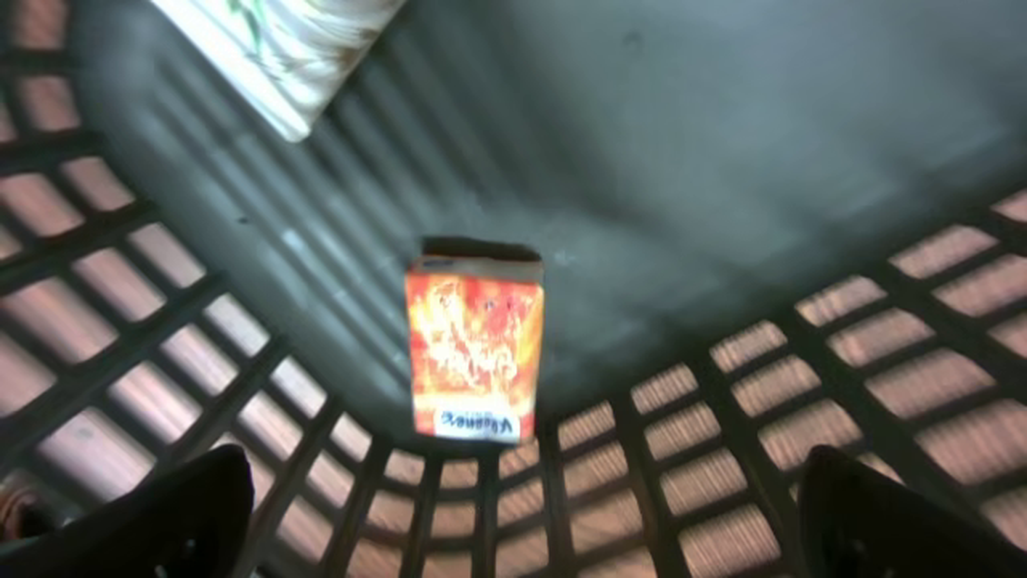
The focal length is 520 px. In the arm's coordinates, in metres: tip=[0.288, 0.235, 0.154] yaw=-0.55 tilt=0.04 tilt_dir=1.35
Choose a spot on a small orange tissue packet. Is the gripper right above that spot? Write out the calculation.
Small orange tissue packet: at (475, 297)
Spot straight below the gripper: (518, 258)
Error right in the image: about -0.016 m
Error up in the image: about -0.009 m
Image right, in the arm's axes = (cos(yaw), sin(yaw)) = (cos(-0.55), sin(-0.55)) = (0.853, -0.523)
Image up, in the arm's axes = (-sin(yaw), cos(yaw)) = (0.523, 0.853)
Move = error right * image right + error up * image up = -0.016 * (0.853, -0.523) + (-0.009) * (0.523, 0.853) = (-0.018, 0.001) m
Goal = tip + move = (0.288, 0.235) + (-0.018, 0.001) = (0.270, 0.236) m
Length of the move = sqrt((-0.018)^2 + 0.001^2) = 0.018 m
Lined up (within 0.02 m)? 0.018 < 0.02, so yes
